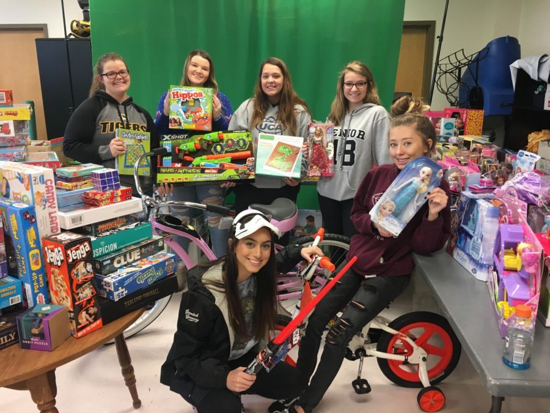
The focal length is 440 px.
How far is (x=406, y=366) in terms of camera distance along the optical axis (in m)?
2.14

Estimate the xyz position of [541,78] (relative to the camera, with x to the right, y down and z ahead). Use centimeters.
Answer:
(183, -88, 302)

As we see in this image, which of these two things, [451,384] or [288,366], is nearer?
[288,366]

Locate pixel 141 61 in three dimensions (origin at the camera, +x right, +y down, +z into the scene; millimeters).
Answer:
(-1027, -1114, 3379)

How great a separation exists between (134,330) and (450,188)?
5.89 feet

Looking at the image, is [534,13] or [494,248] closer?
[494,248]

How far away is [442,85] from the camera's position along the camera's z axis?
178 inches

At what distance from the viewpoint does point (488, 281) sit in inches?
60.4

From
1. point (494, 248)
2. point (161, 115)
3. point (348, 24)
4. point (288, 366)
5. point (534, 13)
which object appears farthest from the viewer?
point (534, 13)

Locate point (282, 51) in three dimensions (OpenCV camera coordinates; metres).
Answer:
(0.05, -1.17, 3.33)

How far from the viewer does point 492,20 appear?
14.1ft

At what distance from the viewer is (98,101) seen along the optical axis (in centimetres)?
243

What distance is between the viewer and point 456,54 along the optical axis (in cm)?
441

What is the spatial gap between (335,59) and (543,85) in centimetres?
148

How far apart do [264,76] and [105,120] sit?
3.00 ft

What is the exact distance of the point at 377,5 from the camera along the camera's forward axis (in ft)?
10.4

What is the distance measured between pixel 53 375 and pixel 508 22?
4.66m

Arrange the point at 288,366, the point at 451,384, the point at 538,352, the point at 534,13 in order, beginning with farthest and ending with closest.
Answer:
the point at 534,13 → the point at 451,384 → the point at 288,366 → the point at 538,352

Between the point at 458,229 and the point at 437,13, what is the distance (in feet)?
11.2

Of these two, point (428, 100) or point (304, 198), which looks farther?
point (428, 100)

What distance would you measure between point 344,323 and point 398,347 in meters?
0.41

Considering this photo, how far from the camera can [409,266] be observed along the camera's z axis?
1.86 m

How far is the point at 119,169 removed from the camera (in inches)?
92.7
